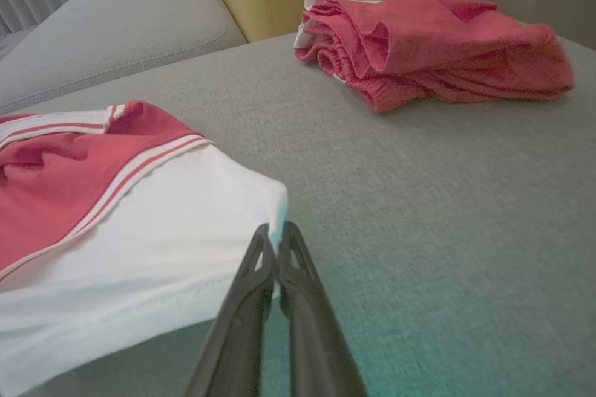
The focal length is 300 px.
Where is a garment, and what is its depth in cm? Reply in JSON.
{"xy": [425, 46], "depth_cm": 16.3}
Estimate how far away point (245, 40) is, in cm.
58.4
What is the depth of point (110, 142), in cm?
18.7
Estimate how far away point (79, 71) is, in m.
0.509
